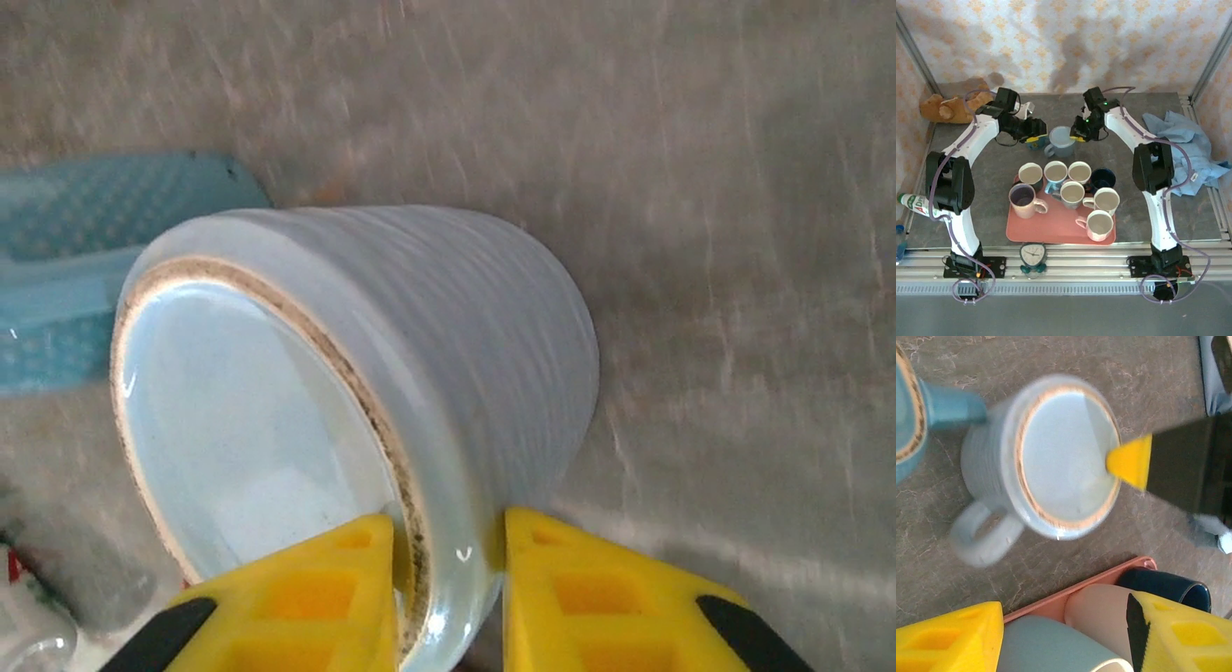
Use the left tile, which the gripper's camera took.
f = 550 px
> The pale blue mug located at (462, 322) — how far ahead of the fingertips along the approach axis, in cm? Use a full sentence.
Along the tool axis, the pale blue mug located at (462, 322) sits beyond the tool tip by 1.9 centimeters.
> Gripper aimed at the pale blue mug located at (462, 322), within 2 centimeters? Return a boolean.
False
